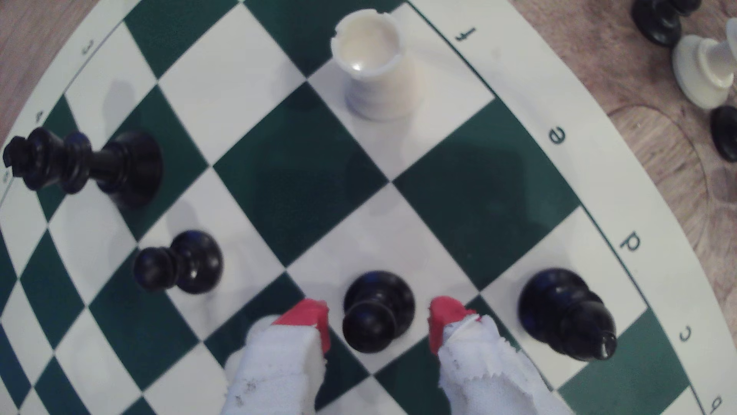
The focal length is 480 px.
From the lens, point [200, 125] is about 126 mm away.
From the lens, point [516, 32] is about 117 mm away.
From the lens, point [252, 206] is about 124 mm away.
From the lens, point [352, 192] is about 121 mm away.
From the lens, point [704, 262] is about 111 mm away.
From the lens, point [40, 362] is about 133 mm away.
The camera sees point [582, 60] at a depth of 116 mm.
